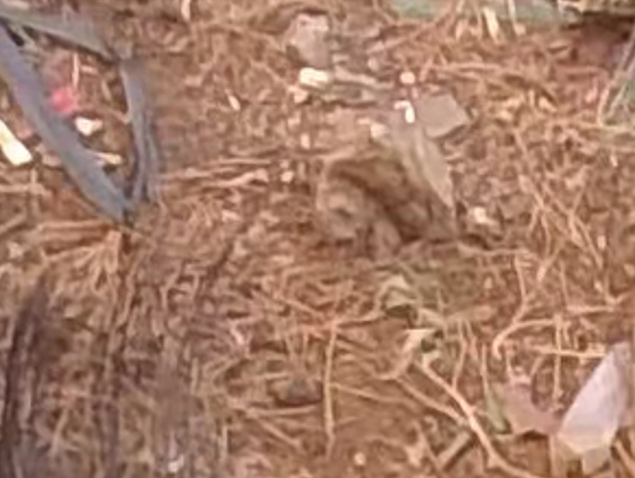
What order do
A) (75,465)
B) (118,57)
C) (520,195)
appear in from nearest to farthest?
(75,465)
(520,195)
(118,57)

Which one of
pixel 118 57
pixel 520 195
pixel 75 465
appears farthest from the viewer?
pixel 118 57

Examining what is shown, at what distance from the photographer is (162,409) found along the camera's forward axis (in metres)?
0.697

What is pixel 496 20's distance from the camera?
82.8 cm

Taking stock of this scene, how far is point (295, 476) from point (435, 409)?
0.242ft

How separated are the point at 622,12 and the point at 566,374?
22.5cm

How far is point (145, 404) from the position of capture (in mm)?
697

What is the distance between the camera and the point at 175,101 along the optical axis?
808mm

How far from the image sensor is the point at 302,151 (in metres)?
0.781

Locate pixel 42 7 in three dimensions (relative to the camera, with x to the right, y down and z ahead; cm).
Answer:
(-16.0, -13.5, 85.7)

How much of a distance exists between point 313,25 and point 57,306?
22.5cm

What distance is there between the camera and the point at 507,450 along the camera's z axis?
2.255ft

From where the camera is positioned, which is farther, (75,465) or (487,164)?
(487,164)

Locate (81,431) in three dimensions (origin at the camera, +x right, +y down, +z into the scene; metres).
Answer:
(-0.108, 0.088, 0.686)

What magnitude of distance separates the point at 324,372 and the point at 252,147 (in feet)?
0.467

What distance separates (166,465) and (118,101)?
0.730 feet

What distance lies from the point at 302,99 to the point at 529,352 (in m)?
0.195

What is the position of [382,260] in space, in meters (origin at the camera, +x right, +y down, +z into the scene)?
(0.033, 0.011, 0.732)

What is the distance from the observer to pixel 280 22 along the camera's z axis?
0.832 m

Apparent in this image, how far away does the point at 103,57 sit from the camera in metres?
0.834

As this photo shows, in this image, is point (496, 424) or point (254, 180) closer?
point (496, 424)

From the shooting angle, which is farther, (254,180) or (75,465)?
(254,180)

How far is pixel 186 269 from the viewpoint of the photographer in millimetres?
732
